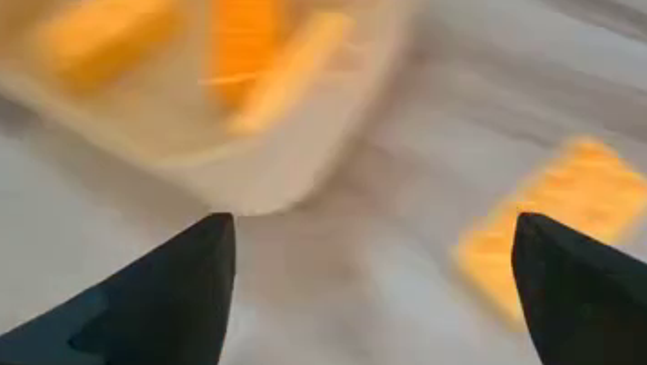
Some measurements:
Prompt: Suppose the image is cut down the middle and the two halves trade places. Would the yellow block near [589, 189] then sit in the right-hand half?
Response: No

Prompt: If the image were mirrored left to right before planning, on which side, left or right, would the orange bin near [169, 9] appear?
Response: Right

